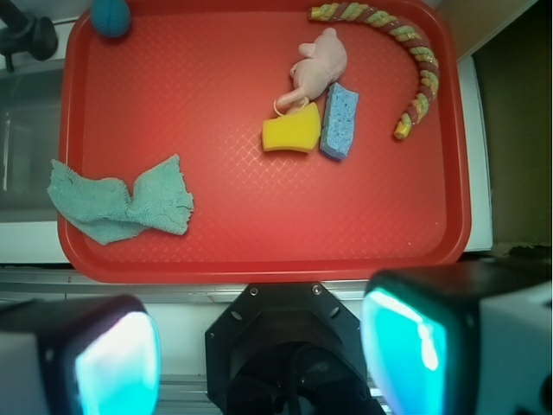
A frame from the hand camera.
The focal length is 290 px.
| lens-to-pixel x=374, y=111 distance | 11.6 inches |
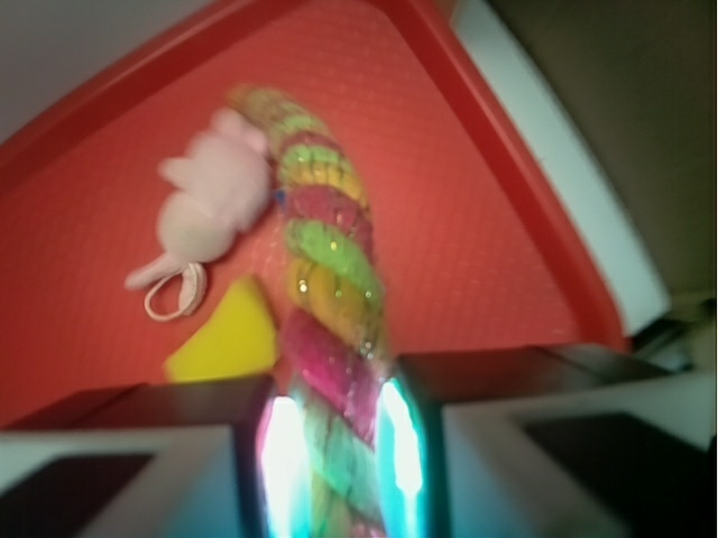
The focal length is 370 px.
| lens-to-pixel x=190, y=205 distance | 7.0 inches |
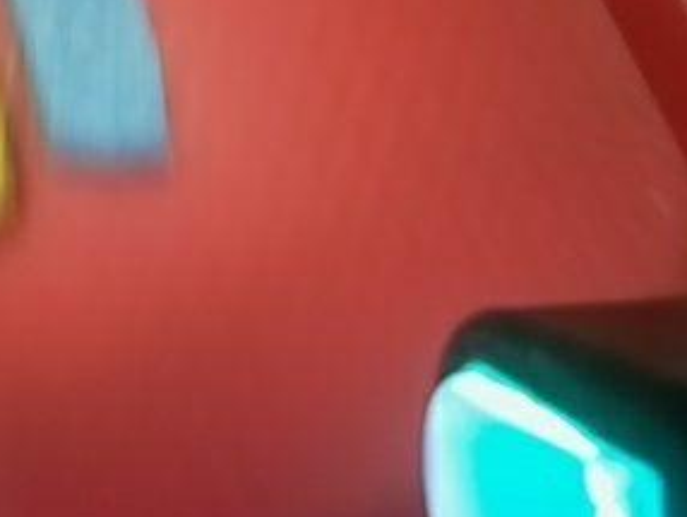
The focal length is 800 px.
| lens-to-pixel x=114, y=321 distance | 6.8 inches |
